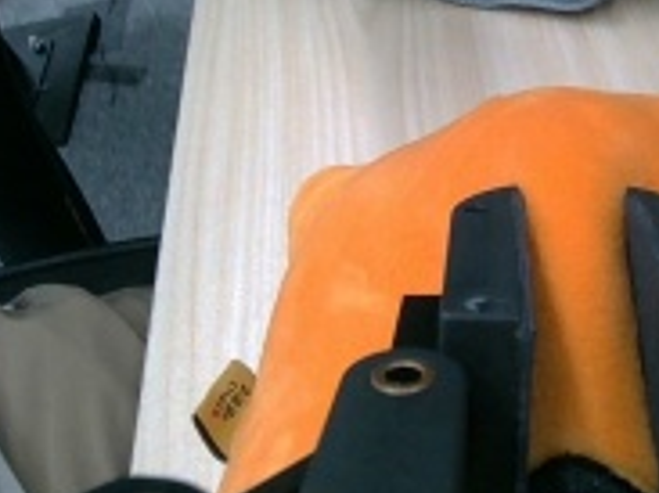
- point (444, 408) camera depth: 0.066 m
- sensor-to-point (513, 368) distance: 0.072 m
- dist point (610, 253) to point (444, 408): 0.040 m
